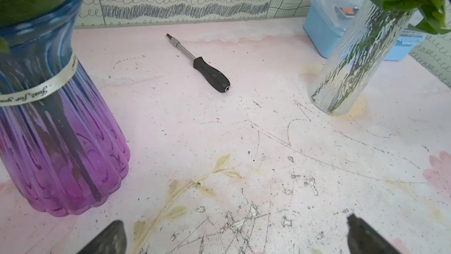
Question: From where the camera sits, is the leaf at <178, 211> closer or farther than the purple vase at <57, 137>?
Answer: farther

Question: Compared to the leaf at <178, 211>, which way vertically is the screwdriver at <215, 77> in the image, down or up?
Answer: up

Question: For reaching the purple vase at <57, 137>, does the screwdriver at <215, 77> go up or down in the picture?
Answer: down

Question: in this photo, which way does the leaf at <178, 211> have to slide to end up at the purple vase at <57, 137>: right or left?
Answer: left

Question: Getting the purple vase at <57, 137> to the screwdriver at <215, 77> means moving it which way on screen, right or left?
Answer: right

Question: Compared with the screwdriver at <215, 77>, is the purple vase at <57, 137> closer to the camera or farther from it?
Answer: closer

